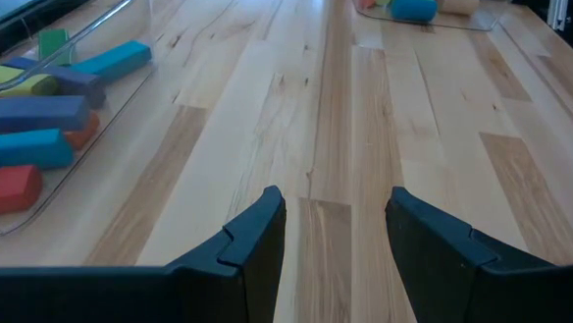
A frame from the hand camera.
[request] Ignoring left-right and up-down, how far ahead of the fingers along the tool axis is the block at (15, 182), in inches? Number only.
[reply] 3.2
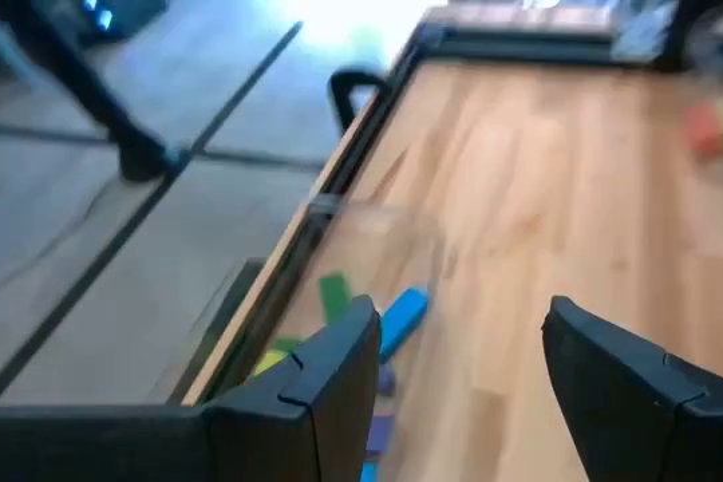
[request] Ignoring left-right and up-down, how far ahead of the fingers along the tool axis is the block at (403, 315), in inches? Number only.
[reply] 9.5
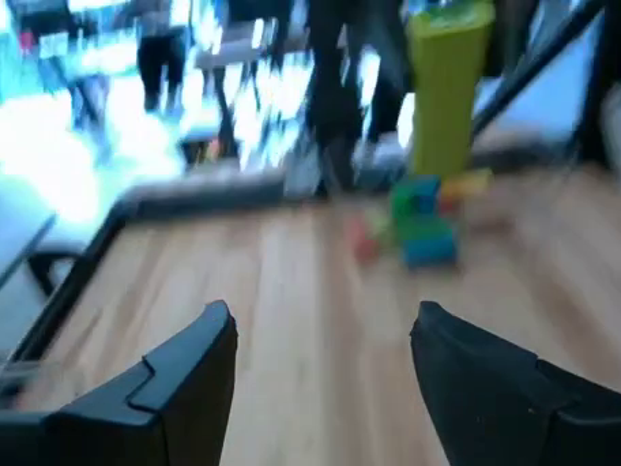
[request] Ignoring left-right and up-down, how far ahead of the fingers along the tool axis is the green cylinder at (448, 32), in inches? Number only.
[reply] 2.6
